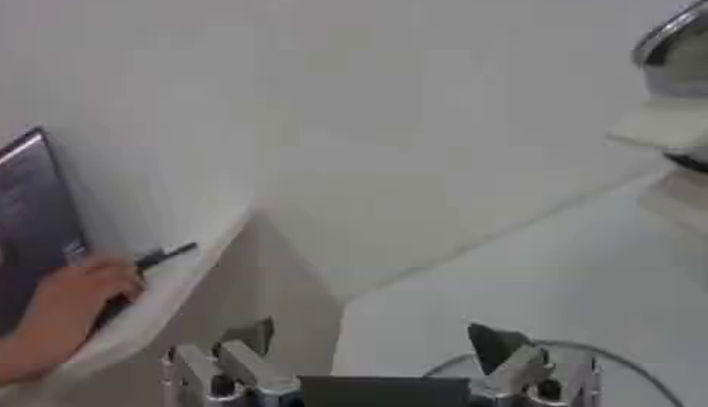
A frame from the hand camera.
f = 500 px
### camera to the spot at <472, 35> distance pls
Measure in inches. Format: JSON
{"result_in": 24.5}

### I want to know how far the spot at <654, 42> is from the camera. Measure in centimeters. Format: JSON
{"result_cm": 39.1}

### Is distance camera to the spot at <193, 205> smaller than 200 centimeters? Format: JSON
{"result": true}

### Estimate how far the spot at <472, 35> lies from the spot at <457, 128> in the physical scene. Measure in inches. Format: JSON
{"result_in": 4.6}

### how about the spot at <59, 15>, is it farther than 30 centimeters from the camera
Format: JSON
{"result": true}

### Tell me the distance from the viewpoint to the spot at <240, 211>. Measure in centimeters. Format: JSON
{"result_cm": 70.0}

